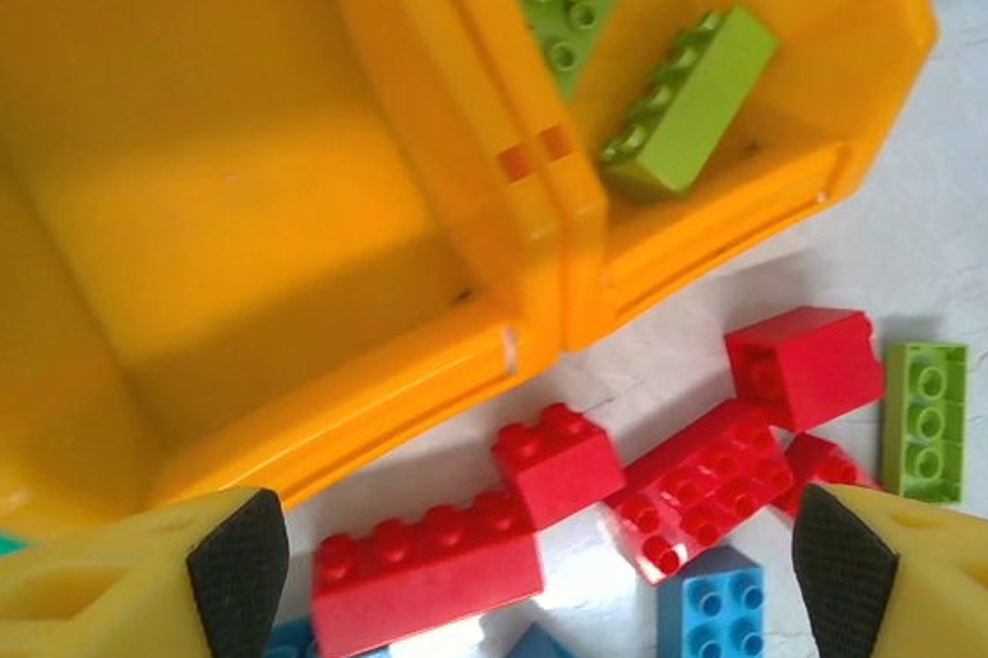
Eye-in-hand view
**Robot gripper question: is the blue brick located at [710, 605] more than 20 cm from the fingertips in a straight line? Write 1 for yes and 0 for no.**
0

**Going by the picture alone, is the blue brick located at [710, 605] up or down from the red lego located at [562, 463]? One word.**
Down

